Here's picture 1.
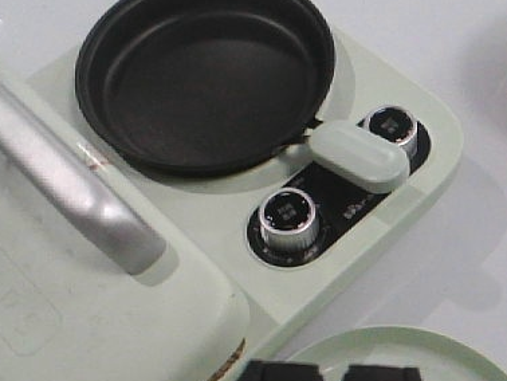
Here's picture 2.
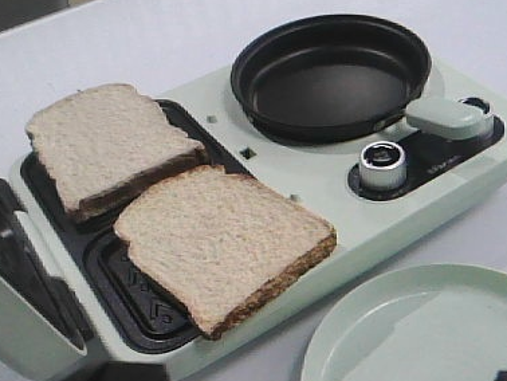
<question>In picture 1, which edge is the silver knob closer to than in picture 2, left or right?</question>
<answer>Left.</answer>
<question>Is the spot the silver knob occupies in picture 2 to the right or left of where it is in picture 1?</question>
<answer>Right.</answer>
